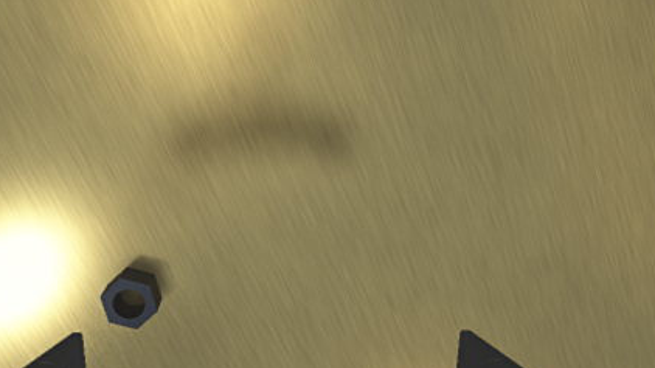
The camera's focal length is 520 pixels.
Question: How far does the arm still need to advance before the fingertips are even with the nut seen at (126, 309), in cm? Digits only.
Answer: 11.6

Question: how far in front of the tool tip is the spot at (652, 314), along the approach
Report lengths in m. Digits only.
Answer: 0.129

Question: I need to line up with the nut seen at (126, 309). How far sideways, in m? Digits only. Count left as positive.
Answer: 0.077

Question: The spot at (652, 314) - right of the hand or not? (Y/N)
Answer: Y.

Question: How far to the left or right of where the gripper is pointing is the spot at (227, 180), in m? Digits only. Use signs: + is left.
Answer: 0.023

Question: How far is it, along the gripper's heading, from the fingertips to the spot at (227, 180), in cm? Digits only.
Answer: 12.3

